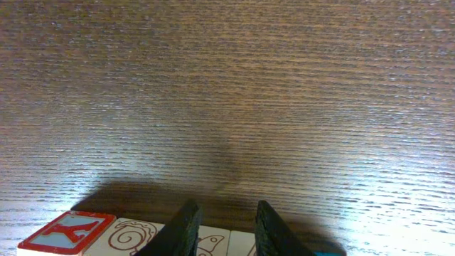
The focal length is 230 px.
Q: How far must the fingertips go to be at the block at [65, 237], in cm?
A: 7.6 centimeters
